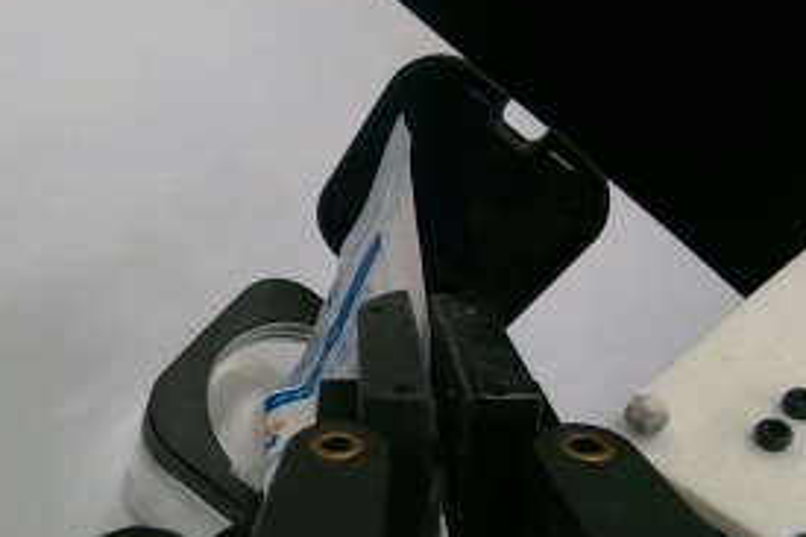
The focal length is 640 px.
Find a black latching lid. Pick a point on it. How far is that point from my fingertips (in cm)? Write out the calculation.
Where the fingertips would meet: at (414, 349), depth ≈ 11.2 cm
Black latching lid: at (511, 195), depth ≈ 18.0 cm
Ahead = object depth − fingertip depth = 18.0 − 11.2 = 6.8 cm
Right of the fingertips ≈ 3.4 cm
Down from the fingertips ≈ -4.2 cm
Total distance = √(ahead² + right² + down²) = √(6.8² + 3.4² + (-4.2)²) = 8.7 cm
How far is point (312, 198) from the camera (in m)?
0.348
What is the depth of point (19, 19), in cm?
32.8
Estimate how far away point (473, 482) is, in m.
0.081
